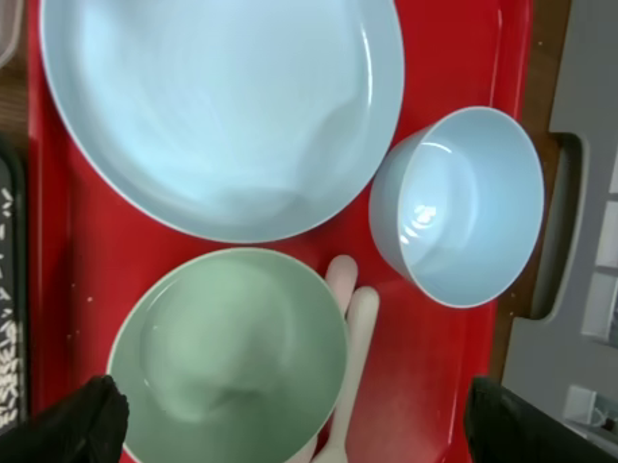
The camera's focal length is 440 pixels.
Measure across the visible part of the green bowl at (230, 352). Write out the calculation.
Actual span ≈ 12.1 cm
Opposite edges: (108, 367), (346, 367)
Apparent span = 346 - 108 = 238 px
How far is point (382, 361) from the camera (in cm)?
30.5
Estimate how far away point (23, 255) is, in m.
0.203
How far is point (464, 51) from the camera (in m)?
0.298
